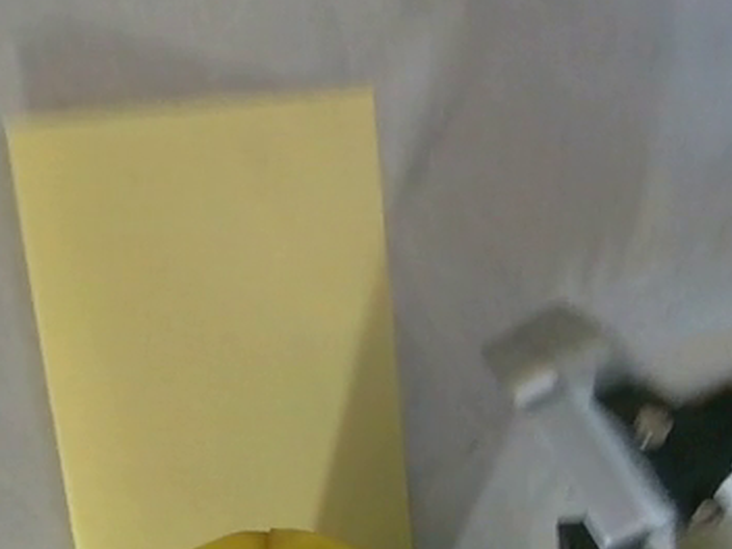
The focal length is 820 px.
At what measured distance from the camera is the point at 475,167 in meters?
0.229

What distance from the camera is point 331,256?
0.187m

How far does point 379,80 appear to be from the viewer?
7.71 inches

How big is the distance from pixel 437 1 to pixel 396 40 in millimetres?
21

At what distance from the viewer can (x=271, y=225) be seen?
17.2 cm

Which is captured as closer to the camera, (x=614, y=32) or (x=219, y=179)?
(x=219, y=179)

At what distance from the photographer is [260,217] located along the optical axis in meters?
0.170

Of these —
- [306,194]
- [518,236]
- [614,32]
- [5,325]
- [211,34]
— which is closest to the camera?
[5,325]

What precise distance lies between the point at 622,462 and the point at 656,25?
0.213 m

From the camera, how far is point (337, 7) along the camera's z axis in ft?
0.601

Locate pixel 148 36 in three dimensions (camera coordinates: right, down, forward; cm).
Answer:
(-4.0, -4.4, 14.6)

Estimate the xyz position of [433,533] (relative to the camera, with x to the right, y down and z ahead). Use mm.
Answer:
(18, 70, 226)

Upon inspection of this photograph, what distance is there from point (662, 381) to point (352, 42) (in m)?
0.097

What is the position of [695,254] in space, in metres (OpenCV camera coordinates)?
(0.135, -0.008, 0.357)

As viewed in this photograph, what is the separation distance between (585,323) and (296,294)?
6.0 cm

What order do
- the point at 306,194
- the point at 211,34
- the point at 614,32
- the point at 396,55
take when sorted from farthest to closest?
1. the point at 614,32
2. the point at 396,55
3. the point at 306,194
4. the point at 211,34

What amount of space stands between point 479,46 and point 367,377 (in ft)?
0.314

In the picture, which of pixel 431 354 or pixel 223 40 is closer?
pixel 223 40

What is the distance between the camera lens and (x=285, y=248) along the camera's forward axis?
17.6 centimetres

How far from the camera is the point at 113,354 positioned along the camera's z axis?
144mm

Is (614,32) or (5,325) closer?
(5,325)

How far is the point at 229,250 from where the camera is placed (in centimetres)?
16.4
